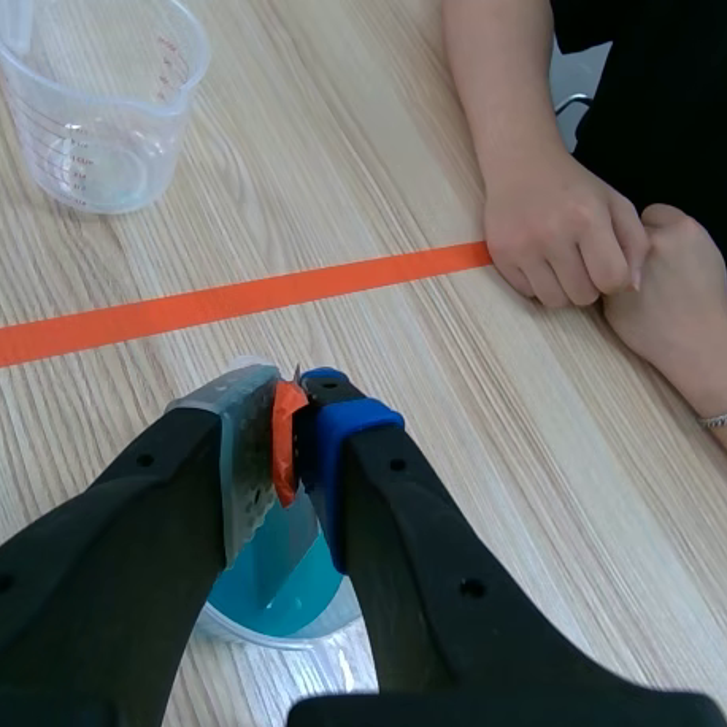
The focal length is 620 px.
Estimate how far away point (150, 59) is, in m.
0.319
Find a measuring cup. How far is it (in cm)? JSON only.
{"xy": [102, 75], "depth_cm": 32.8}
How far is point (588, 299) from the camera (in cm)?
40.2
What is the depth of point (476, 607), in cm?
6.5
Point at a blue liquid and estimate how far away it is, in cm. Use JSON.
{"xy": [310, 588], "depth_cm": 25.4}
